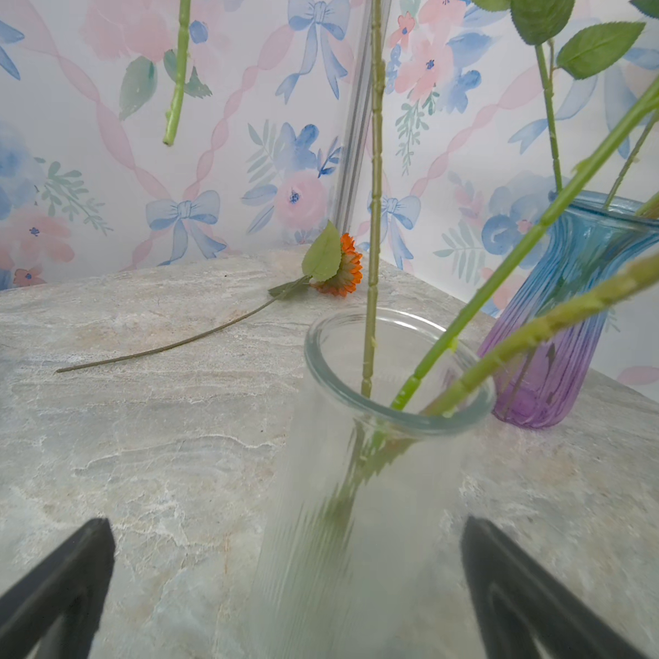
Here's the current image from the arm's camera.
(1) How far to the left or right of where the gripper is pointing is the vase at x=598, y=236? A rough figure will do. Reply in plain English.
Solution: I need to move sideways to line up with the vase at x=598, y=236, and the move is 0.27 m right.
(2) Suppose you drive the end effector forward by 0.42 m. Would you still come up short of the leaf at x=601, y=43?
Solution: no
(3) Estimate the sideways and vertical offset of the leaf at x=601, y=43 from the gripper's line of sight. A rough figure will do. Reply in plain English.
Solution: The gripper is lined up with the leaf at x=601, y=43 once it moves 0.24 m right and 0.14 m up.
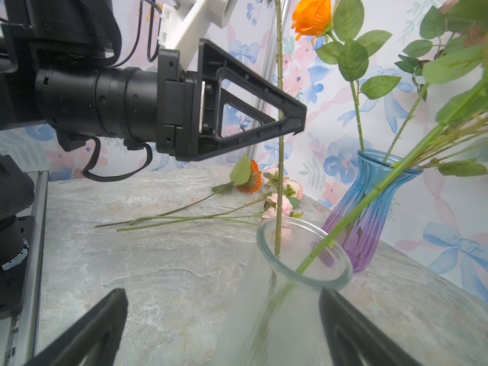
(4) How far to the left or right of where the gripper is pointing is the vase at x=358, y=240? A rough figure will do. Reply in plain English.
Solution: I need to move sideways to line up with the vase at x=358, y=240, and the move is 0.27 m right.
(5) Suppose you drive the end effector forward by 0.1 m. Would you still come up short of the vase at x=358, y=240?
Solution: yes
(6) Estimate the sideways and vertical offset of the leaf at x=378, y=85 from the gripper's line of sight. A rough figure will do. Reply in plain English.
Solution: The gripper is lined up with the leaf at x=378, y=85 once it moves 0.25 m right and 0.07 m up.
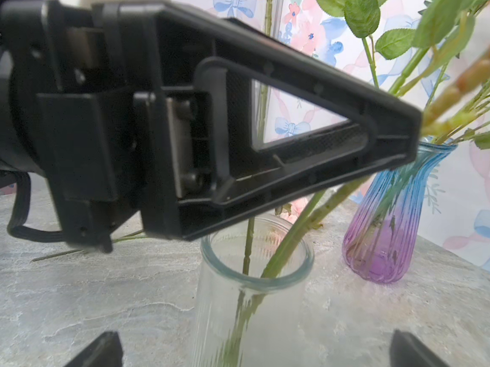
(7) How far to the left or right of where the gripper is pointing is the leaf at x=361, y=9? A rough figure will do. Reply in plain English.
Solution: I need to move sideways to line up with the leaf at x=361, y=9, and the move is 0.14 m right.
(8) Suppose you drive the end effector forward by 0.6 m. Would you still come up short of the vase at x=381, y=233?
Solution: no
